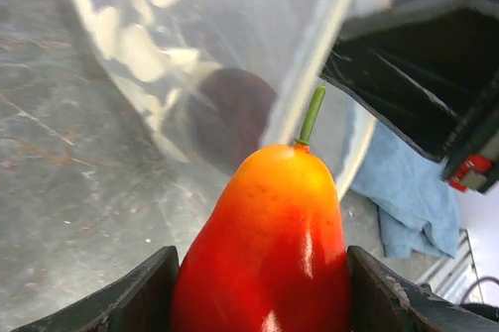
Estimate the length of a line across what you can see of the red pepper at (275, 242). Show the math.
Real size ≈ 4.7 cm
Opposite edges: (192, 242), (343, 242)
Size in the image = 343 − 192 = 151 px
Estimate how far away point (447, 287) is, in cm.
68.5
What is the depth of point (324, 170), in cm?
12.2
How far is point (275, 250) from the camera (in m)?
0.109
